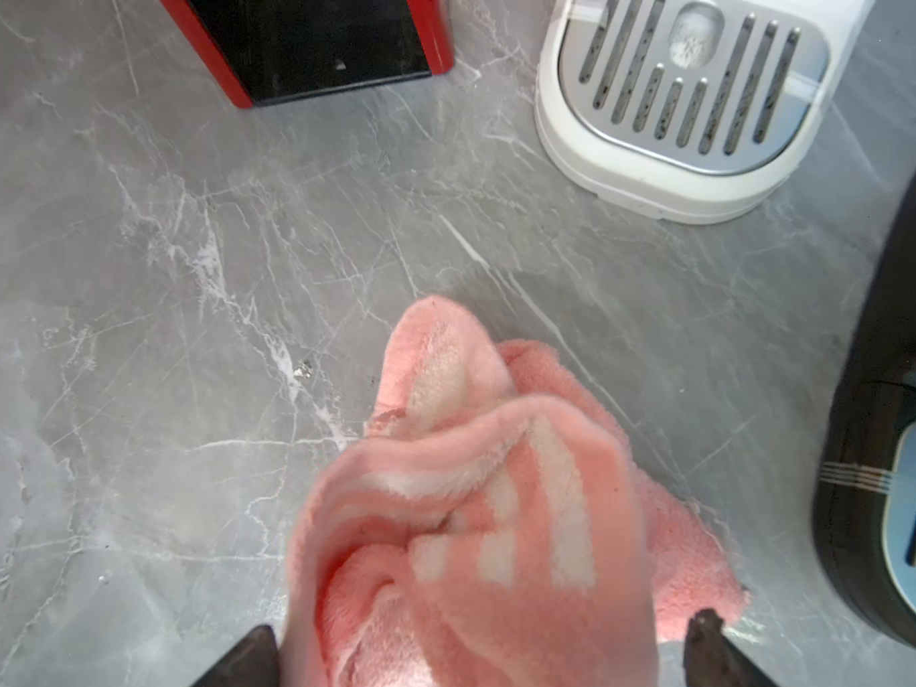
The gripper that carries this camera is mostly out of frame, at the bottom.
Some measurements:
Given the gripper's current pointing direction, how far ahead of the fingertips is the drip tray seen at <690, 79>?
Approx. 159 mm
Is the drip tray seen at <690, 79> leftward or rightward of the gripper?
Right
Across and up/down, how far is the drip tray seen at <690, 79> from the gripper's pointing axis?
85 mm right; 113 mm up
